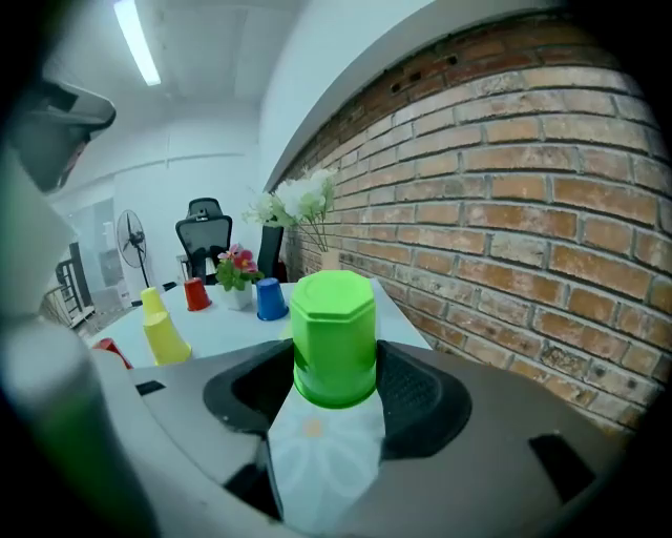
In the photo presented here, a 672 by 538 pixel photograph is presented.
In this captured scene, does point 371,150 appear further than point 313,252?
No

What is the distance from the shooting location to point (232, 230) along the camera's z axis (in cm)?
216.6

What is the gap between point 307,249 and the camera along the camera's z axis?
111.9 cm

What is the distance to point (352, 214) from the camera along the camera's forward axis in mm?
622

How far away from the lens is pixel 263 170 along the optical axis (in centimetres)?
167.0

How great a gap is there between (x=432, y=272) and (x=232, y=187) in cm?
274.9

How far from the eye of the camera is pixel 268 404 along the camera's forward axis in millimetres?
61

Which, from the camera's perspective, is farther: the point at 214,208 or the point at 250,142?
the point at 250,142

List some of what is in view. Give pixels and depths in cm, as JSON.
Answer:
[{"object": "green cup", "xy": [332, 325], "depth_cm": 7.2}]

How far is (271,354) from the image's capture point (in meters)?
0.068

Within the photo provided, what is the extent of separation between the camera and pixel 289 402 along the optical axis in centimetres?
14.6

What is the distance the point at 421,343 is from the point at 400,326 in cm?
5.3

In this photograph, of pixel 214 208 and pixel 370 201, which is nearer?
pixel 370 201

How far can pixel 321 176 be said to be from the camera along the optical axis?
273 mm

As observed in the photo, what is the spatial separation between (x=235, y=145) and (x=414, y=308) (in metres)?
3.048

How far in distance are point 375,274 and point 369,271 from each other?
35 millimetres

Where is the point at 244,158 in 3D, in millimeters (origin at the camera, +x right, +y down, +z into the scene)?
(-1435, -1679, 1994)

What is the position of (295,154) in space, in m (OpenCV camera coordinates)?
(-0.279, -0.763, 0.948)
